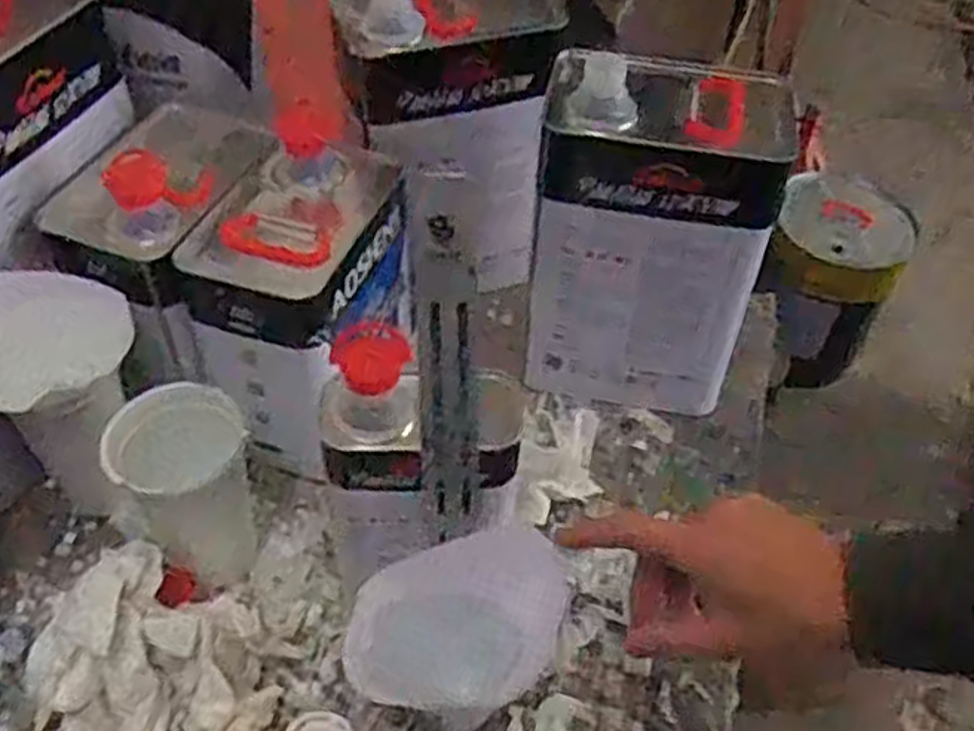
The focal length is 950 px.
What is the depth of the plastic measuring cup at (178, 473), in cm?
62.9
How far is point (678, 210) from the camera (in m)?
0.678
